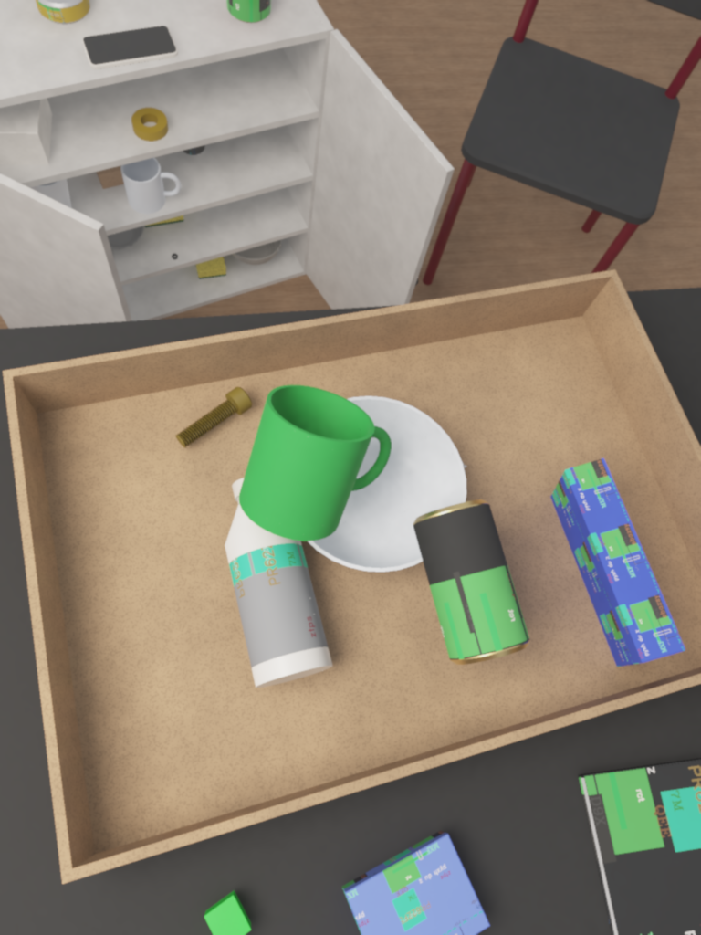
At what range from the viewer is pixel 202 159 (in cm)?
153.0

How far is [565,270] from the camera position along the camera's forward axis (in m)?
1.990

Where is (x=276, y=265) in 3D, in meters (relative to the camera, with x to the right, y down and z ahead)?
(-0.198, -0.539, 1.859)

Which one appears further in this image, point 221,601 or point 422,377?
point 422,377

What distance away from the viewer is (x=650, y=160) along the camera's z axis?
5.070 feet

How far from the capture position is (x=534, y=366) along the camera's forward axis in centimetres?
75.4

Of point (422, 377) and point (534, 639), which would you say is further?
point (422, 377)

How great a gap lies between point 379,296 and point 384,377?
0.897 m

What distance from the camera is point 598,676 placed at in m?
0.637

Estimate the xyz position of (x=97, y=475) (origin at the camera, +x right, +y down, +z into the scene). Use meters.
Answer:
(-0.236, 0.007, 0.650)

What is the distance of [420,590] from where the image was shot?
2.122ft

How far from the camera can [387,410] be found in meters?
0.668

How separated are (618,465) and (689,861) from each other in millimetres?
359

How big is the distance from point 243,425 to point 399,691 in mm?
291

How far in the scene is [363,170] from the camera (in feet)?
4.499

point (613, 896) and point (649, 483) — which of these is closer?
point (613, 896)

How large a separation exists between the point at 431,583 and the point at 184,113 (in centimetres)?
117.0

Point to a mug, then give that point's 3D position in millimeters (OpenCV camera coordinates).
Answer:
(307, 466), at (-32, -1, 513)
